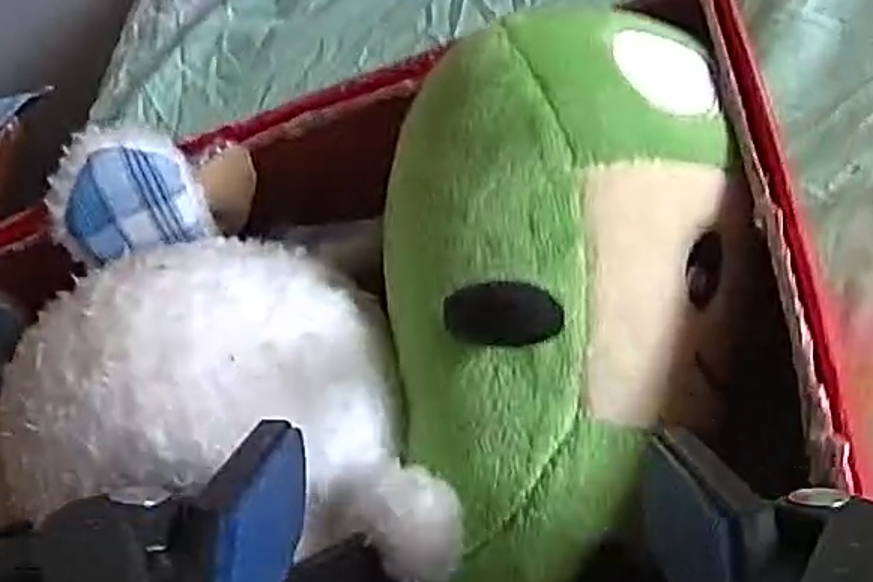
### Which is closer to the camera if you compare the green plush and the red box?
The green plush.

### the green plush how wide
57mm.

